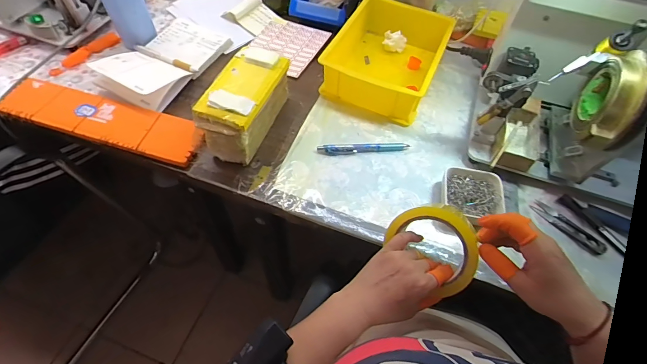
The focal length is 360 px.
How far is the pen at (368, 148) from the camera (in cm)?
55.5
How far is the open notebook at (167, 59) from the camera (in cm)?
64.1
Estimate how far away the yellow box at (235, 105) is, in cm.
54.1
